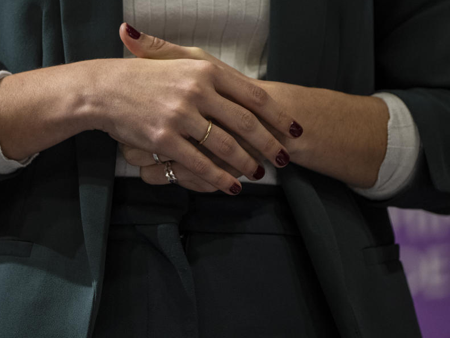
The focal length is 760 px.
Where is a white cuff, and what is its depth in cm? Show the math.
Location: (396, 151)
Edge pixels: (387, 197), (404, 103)
Apparent size = √((404 − 387)² + (197 − 103)²) = 96 px
Physical size ≈ 9.5 cm
Distance from the camera = focal length × physical size / apparent size = 760 × 9.5 / 96 = 75.2 cm
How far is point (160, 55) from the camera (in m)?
0.69
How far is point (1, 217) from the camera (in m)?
0.71
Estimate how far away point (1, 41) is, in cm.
75.1
